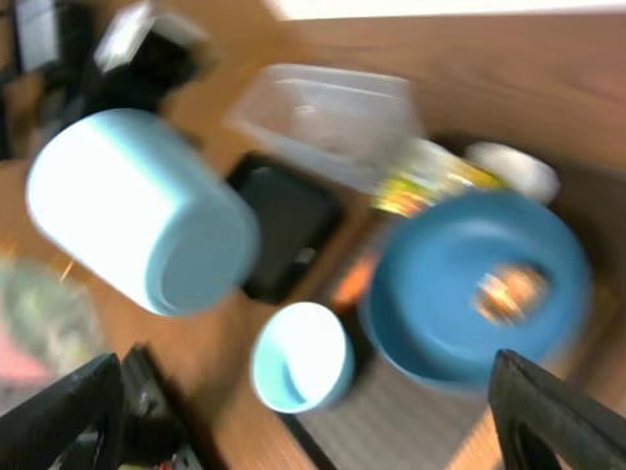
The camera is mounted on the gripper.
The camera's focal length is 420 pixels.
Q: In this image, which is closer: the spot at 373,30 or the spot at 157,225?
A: the spot at 157,225
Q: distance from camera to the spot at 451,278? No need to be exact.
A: 18 in
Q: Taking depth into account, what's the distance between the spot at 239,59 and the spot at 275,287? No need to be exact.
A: 27 in
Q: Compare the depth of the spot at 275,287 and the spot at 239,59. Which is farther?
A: the spot at 239,59
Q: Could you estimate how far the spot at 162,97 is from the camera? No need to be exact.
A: 11 in
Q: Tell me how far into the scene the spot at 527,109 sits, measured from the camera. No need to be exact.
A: 20 in
